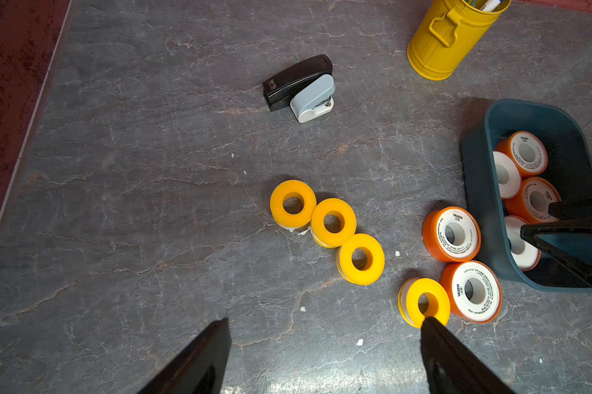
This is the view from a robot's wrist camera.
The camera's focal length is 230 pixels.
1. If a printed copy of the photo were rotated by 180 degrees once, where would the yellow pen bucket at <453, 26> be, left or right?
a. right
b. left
b. left
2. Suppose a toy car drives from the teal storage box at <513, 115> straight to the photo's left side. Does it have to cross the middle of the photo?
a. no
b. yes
b. yes
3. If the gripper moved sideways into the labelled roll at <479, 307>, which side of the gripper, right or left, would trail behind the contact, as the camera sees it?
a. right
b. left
b. left
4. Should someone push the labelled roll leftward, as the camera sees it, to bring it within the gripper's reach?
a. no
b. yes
b. yes
